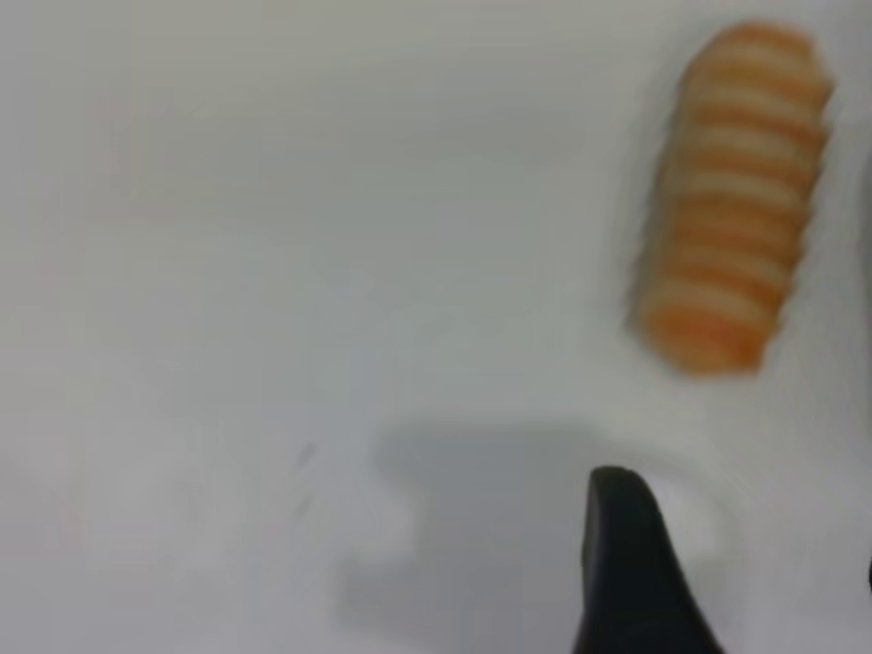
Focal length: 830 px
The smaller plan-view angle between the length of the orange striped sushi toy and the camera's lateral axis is 74°.
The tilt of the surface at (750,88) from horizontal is 6°.
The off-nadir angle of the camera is 13°.
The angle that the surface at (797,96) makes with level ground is 20°.
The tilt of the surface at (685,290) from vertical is 65°.
